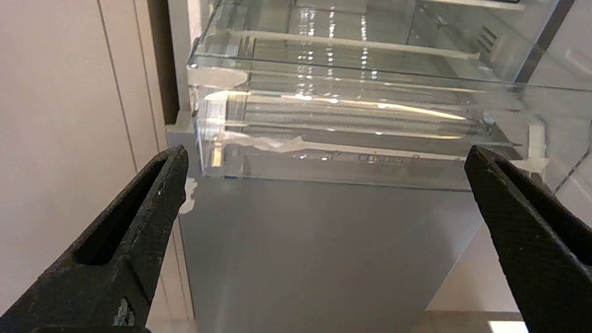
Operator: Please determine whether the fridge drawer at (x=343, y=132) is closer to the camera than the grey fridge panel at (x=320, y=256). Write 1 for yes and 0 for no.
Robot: 1
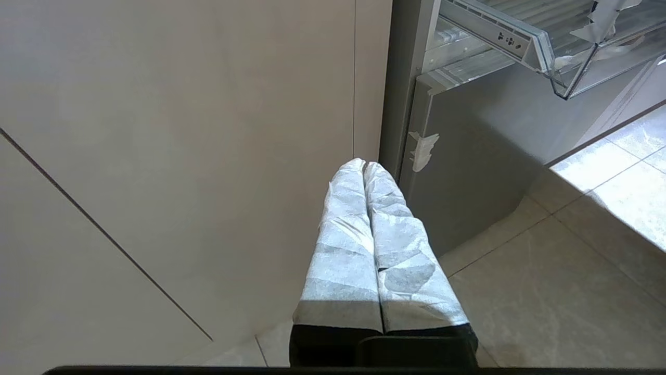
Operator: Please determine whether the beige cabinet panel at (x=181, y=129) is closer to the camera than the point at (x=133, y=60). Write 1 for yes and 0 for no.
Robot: 0
